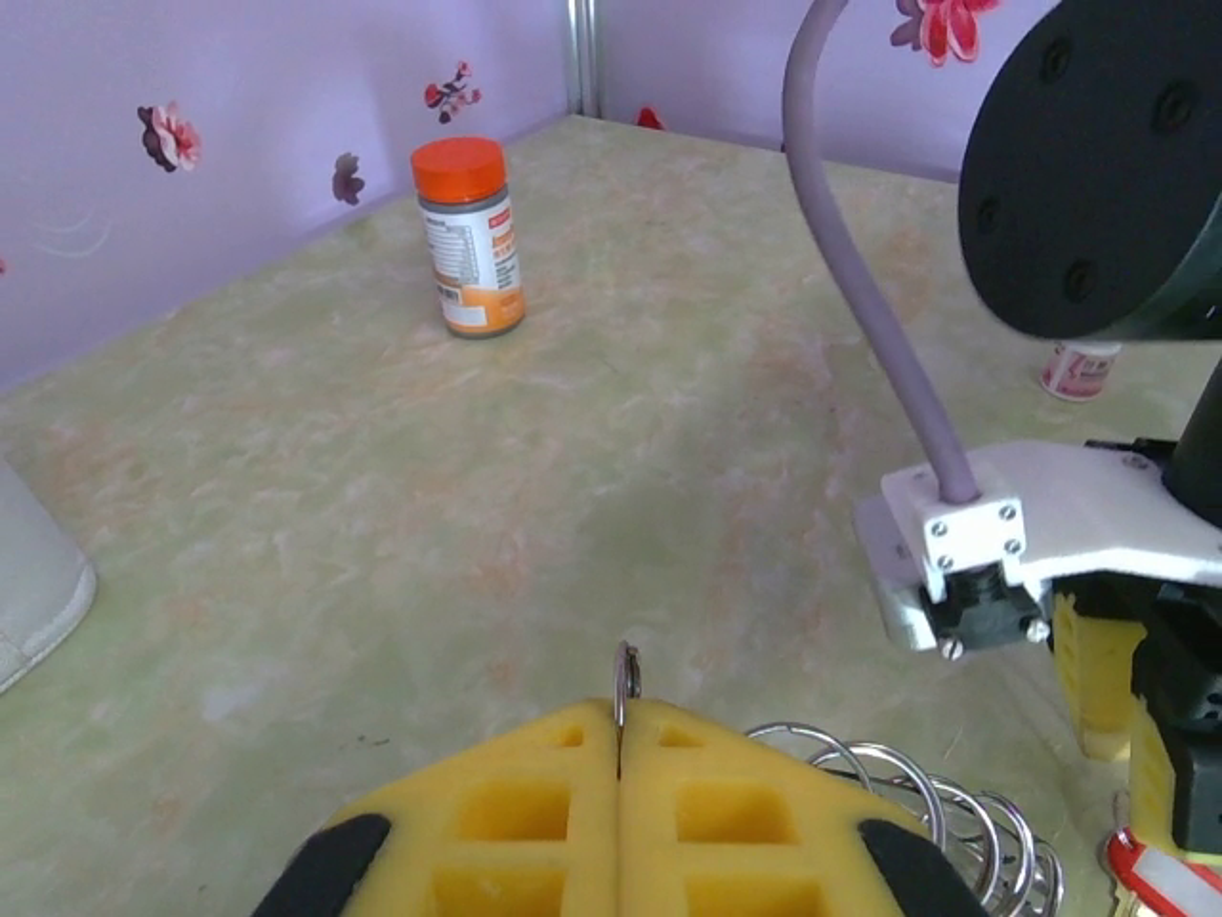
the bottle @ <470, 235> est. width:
5.0 centimetres.
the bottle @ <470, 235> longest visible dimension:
11.5 centimetres.
